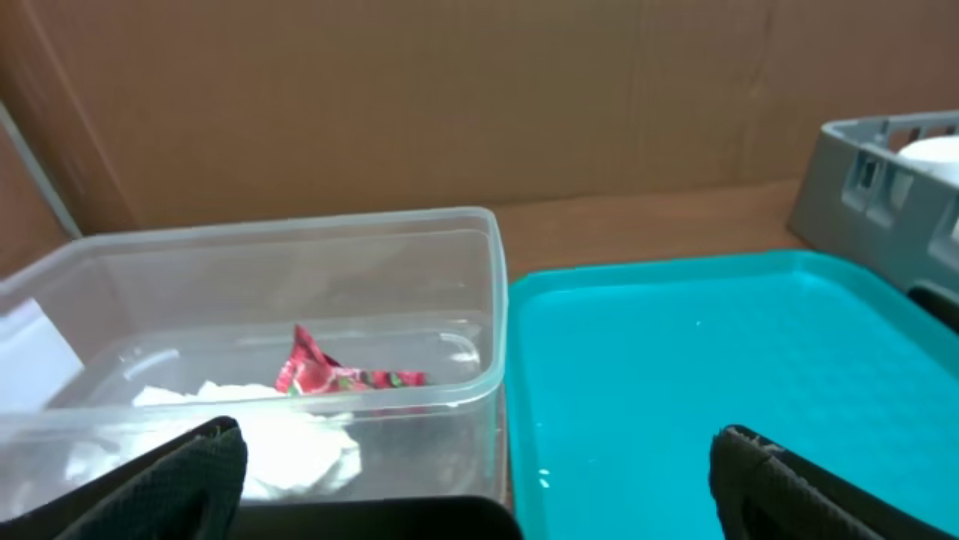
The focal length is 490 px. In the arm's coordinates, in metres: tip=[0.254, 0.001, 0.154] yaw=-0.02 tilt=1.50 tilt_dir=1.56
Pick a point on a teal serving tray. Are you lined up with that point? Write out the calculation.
Teal serving tray: pixel (719, 374)
Spot straight below the gripper: below the image
Error right in the image ≈ 0.150 m
Error up in the image ≈ 0.184 m
Image right, in the arm's axes = (cos(yaw), sin(yaw)) = (cos(-0.02), sin(-0.02)) = (1.000, -0.020)
Image up, in the arm's axes = (-sin(yaw), cos(yaw)) = (0.020, 1.000)
Move = error right × image right + error up × image up = 0.150 × (1.000, -0.020) + 0.184 × (0.020, 1.000) = (0.154, 0.181) m
Goal = tip + move = (0.254, 0.001) + (0.154, 0.181) = (0.408, 0.182) m
Distance to move = √(0.154² + 0.181²) = 0.238 m
Lined up (within 0.02 m)? 0.238 ≥ 0.02, so no
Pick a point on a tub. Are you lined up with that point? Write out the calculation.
Tub: pixel (448, 270)
Spot straight below the gripper: below the image
Error right in the image ≈ -0.034 m
Error up in the image ≈ 0.255 m
Image right, in the arm's axes = (cos(yaw), sin(yaw)) = (cos(-0.02), sin(-0.02)) = (1.000, -0.020)
Image up, in the arm's axes = (-sin(yaw), cos(yaw)) = (0.020, 1.000)
Move = error right × image right + error up × image up = -0.034 × (1.000, -0.020) + 0.255 × (0.020, 1.000) = (-0.029, 0.256) m
Goal = tip + move = (0.254, 0.001) + (-0.029, 0.256) = (0.225, 0.257) m
Distance to move = √((-0.029)² + 0.256²) = 0.258 m
Lined up (within 0.02 m)? 0.258 ≥ 0.02, so no
